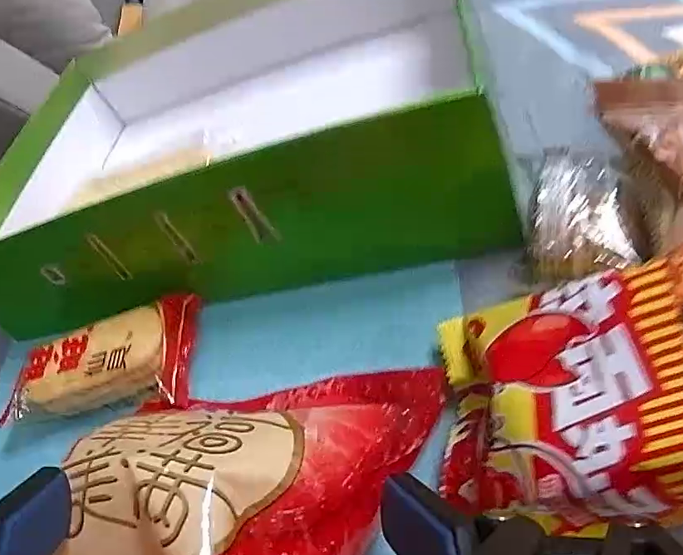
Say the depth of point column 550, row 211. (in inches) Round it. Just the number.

8

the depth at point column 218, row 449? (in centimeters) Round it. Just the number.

13

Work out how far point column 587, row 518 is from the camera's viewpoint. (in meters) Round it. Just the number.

0.13

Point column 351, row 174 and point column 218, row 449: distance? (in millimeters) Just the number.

107

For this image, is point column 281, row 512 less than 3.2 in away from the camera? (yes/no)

No.

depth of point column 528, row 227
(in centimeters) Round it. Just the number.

21

